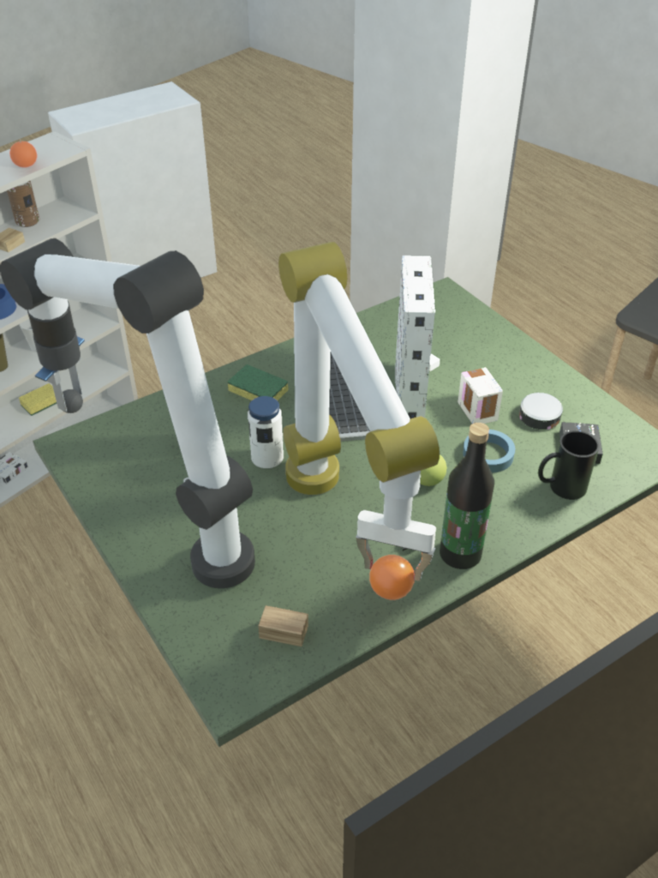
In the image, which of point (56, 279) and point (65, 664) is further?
point (65, 664)

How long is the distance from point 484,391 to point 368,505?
34.4 cm

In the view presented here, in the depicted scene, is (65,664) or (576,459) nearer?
(576,459)

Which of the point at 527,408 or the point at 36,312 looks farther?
the point at 527,408

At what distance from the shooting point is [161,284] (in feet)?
4.040

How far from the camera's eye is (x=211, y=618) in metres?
1.530

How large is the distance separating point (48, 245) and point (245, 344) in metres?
1.921

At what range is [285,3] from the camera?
516.2 centimetres

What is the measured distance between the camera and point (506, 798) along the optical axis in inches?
43.44

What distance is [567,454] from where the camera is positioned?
166.0 centimetres

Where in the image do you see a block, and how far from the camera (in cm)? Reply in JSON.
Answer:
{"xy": [283, 626], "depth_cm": 147.6}

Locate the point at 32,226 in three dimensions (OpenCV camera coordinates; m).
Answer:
(-0.814, -0.581, 2.497)

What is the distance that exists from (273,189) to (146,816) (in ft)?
9.672

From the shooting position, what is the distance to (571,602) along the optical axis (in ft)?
8.252

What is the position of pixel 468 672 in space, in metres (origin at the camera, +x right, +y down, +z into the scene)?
(0.360, 0.603, 2.354)

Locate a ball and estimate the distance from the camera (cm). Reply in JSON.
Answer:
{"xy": [72, 400], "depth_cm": 168.6}

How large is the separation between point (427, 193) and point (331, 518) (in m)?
1.253

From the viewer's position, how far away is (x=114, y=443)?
6.042ft

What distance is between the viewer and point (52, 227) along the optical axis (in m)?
2.494
